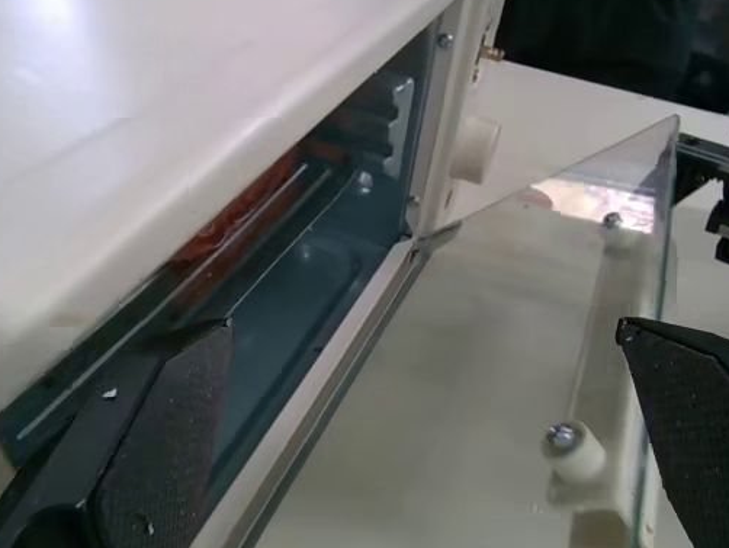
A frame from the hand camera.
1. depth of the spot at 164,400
76 millimetres.
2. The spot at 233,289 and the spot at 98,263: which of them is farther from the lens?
The spot at 233,289.
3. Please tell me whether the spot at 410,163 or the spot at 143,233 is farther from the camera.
The spot at 410,163.
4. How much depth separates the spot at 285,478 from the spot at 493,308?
105 millimetres.
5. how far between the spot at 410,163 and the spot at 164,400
247 millimetres.
